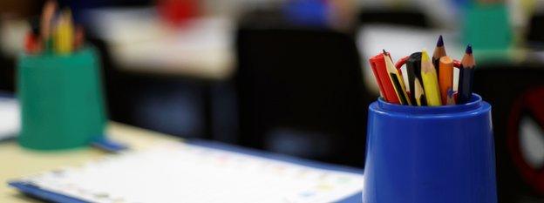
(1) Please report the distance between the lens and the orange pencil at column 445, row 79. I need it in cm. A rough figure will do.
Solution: around 89 cm
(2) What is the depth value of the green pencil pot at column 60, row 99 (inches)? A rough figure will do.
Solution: around 48 in
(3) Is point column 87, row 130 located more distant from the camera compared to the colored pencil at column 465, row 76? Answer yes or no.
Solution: yes
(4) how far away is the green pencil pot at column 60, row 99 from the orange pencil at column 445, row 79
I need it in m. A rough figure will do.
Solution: around 0.48 m
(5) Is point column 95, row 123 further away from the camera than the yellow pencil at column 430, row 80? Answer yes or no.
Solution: yes
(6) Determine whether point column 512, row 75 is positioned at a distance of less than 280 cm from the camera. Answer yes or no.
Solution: yes
